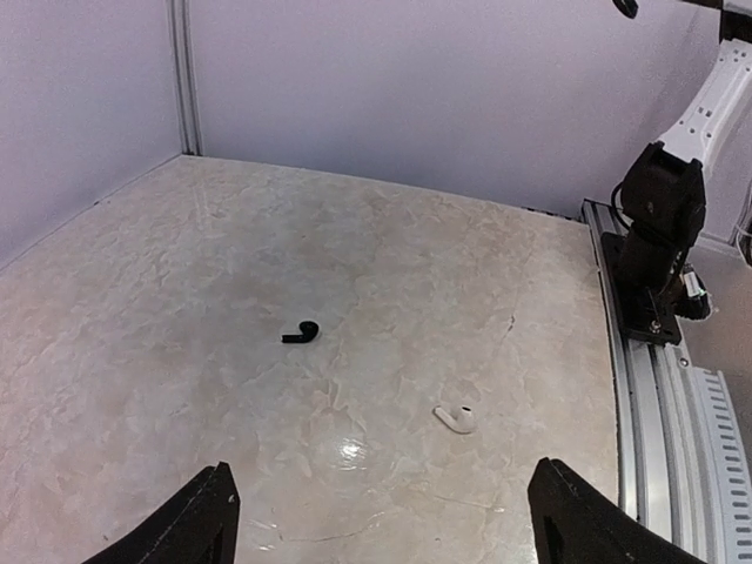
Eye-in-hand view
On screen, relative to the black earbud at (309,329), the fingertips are lower.
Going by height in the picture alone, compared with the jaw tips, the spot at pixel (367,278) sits higher.
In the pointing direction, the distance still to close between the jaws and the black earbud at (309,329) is 9 in.
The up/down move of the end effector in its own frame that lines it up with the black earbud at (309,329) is 4 in down.
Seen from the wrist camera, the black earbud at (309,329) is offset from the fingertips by 2 in left.
